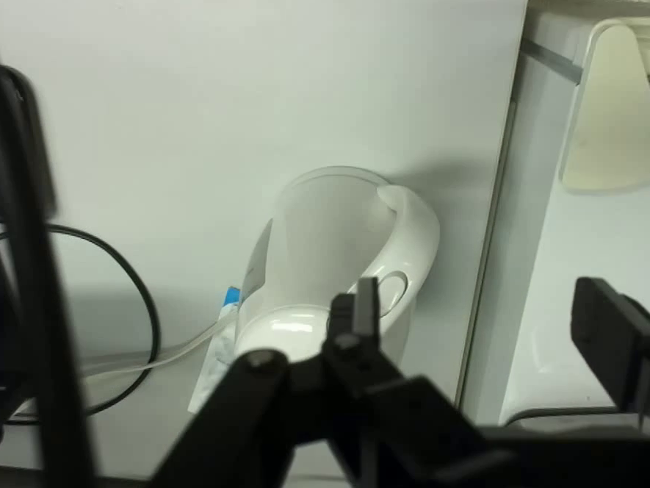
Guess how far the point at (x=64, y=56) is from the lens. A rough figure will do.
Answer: ~54 cm
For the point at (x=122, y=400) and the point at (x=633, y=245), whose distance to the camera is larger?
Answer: the point at (x=122, y=400)
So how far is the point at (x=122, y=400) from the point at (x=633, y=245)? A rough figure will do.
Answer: ~62 cm
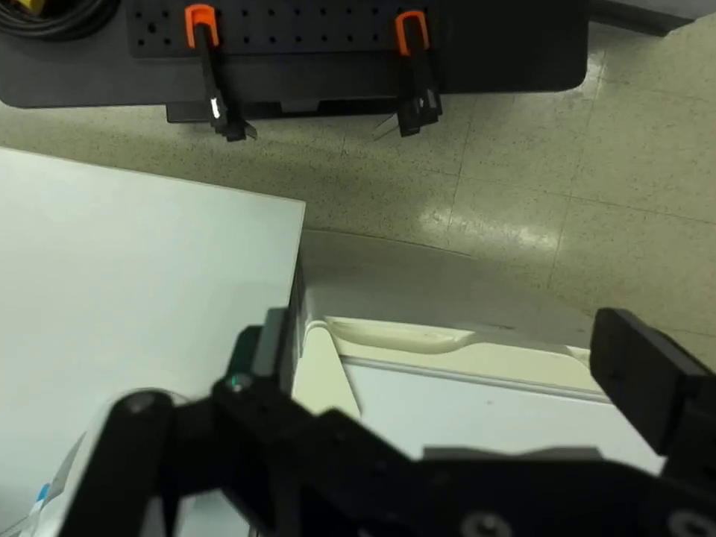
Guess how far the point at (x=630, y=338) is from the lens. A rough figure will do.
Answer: ~15 cm
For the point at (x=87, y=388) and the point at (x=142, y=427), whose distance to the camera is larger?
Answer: the point at (x=87, y=388)
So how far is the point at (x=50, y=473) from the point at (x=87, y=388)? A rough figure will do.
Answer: ~13 cm
